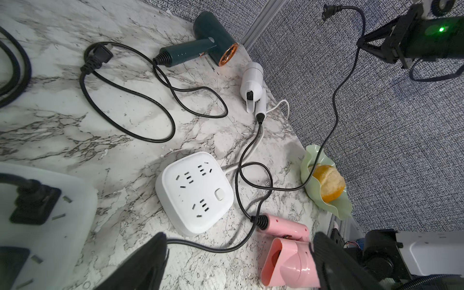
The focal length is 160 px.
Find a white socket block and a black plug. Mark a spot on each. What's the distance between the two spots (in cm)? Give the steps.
White socket block: pixel (192, 186), depth ~ 21.9 cm
Black plug: pixel (102, 54), depth ~ 22.7 cm
Offset across the image ~ 21.4 cm
Depth offset = 22.7 - 21.9 = 0.8 cm
Straight-line distance = sqrt(offset across the image**2 + depth offset**2) = sqrt(21.4**2 + 0.8**2) = 21.4 cm
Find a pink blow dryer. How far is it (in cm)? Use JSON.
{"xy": [289, 268], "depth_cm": 24.6}
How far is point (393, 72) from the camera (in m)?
0.487
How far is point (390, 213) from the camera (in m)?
0.571
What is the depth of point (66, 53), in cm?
21.5
